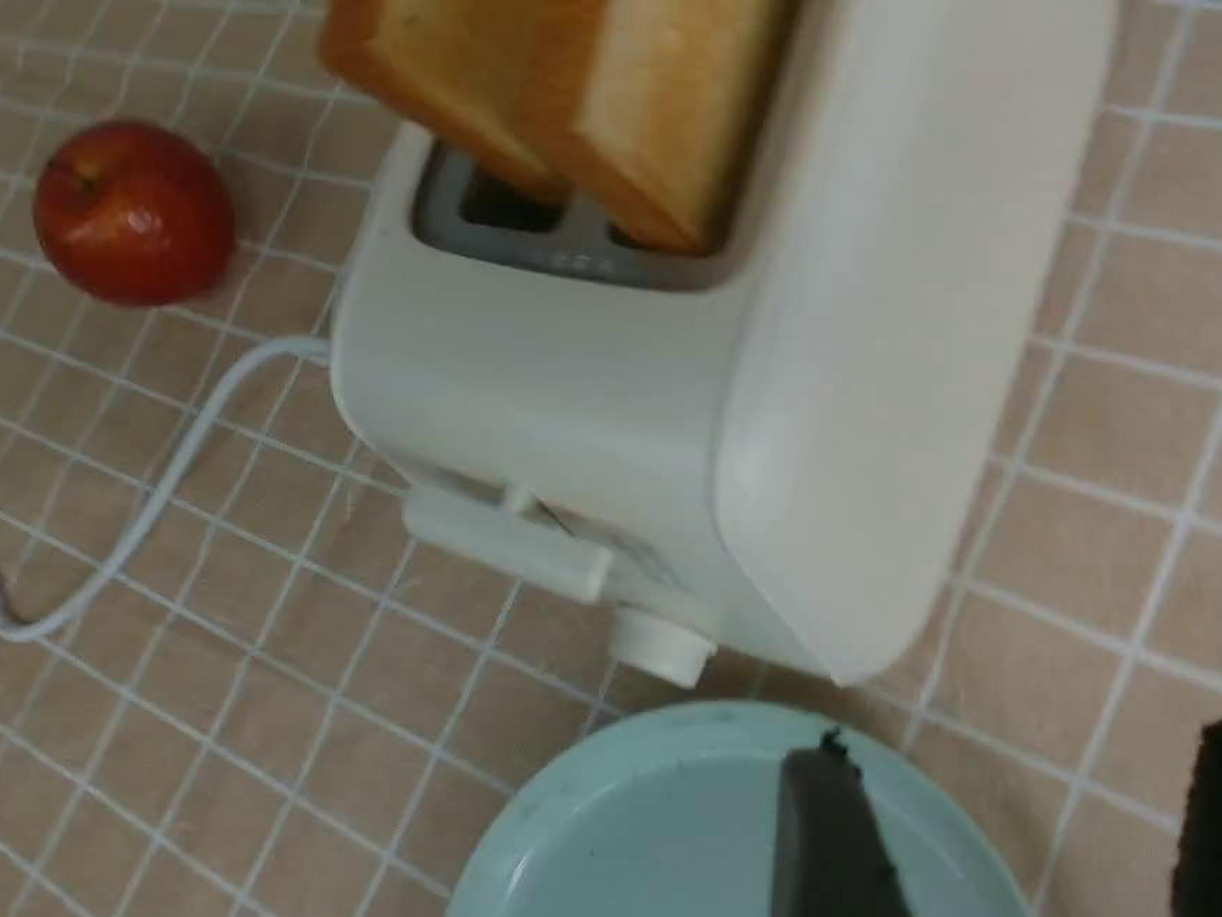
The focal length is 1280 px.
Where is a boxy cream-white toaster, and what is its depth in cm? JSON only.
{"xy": [683, 433], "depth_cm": 26.2}
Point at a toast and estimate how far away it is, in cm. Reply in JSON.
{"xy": [651, 68], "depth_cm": 25.2}
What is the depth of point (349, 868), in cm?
45.8
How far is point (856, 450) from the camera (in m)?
0.281
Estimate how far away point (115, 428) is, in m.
0.590
